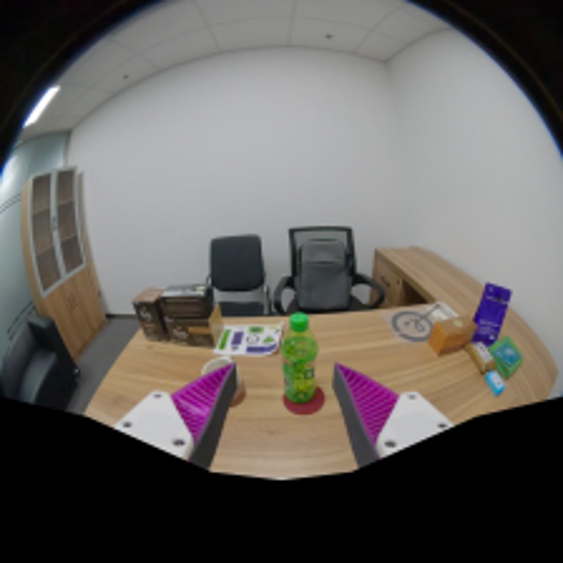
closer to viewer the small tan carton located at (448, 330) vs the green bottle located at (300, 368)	The green bottle.
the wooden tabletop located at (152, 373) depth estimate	0.47 m.
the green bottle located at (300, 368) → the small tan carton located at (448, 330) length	0.42 m.
